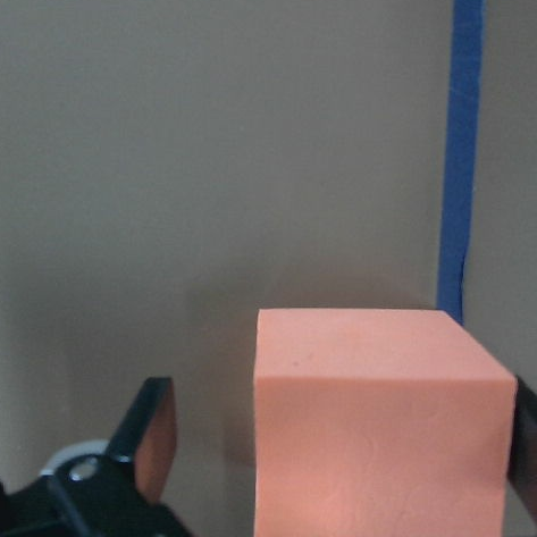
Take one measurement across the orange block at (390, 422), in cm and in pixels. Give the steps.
Real span ~ 6.0 cm
Endpoints: (256, 422), (511, 422)
Apparent span = 511 - 256 = 255 px
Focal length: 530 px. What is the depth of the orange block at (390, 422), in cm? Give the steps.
Distance from the camera = focal length * real span / apparent span = 530 * 6.0 / 255 = 12.5 cm
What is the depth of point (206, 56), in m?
0.167
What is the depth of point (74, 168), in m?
0.172
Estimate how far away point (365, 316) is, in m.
0.173
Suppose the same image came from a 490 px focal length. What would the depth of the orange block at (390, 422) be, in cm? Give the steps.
Distance from the camera = focal length * real span / apparent span = 490 * 6.0 / 255 = 11.5 cm
